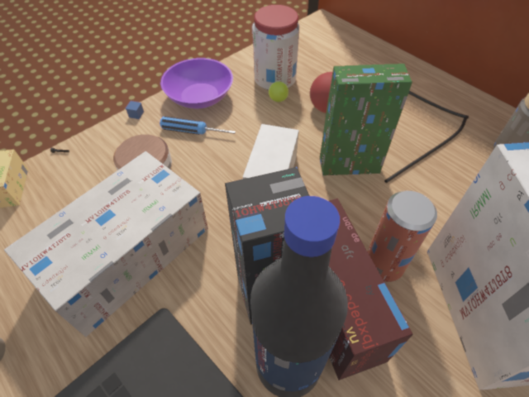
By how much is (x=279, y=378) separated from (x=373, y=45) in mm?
719

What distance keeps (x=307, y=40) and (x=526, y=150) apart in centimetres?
58.8

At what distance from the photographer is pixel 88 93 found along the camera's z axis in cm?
169.3

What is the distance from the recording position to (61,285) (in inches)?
16.70

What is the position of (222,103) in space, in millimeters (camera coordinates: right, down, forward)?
(-77, -175, 732)

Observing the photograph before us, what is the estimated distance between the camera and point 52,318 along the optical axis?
491 millimetres

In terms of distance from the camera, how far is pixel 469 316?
0.449 meters

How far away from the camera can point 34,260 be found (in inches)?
17.43

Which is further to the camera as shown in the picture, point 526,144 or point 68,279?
point 68,279

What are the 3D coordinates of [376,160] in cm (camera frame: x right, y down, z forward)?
(17.1, -5.7, 60.3)

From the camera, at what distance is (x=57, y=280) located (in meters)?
0.428

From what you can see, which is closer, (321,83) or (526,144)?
(526,144)

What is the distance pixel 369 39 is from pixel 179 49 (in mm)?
1266

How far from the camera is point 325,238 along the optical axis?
209 millimetres

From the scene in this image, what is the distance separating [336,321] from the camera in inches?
11.33

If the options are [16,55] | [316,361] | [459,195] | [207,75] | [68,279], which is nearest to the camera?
[316,361]

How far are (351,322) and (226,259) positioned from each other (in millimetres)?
210

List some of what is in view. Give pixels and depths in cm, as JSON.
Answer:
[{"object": "jar", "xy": [275, 45], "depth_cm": 67.1}, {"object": "screwdriver", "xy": [187, 126], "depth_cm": 67.0}]
